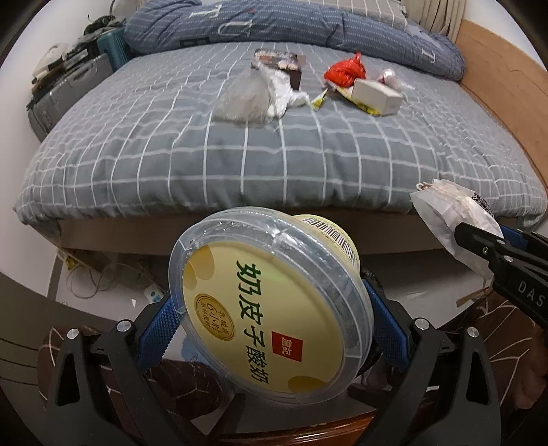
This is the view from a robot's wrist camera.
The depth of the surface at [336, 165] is 24 centimeters.
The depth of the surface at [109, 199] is 24 centimeters.
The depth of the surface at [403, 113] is 31 centimeters.
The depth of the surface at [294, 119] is 25 centimeters.
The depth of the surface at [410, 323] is 7 centimeters.
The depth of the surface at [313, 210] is 30 centimeters.
